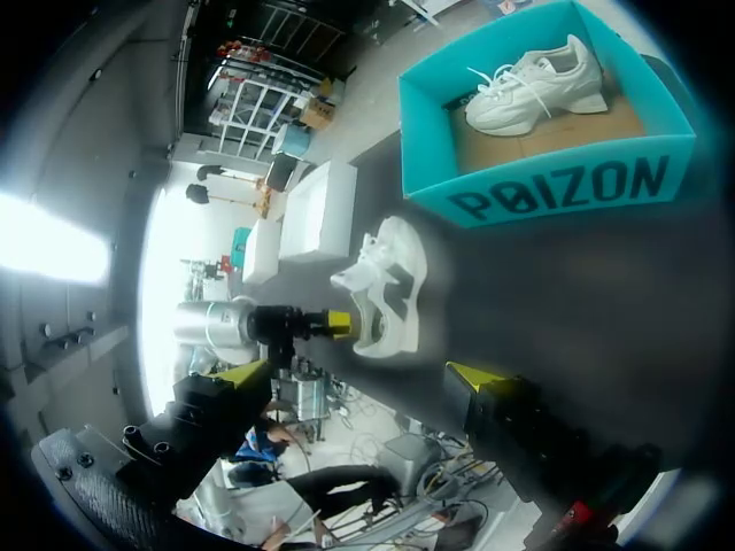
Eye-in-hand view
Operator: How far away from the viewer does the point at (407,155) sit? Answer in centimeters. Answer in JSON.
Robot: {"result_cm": 32}
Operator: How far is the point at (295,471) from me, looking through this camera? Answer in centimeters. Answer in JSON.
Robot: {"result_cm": 281}
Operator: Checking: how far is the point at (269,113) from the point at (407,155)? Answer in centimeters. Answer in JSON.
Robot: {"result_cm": 430}
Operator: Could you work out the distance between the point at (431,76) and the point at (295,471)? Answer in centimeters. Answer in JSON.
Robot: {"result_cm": 439}
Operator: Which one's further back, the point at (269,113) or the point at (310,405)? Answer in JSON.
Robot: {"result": "point at (269,113)"}
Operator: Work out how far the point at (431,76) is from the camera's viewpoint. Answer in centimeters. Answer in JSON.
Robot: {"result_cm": 33}
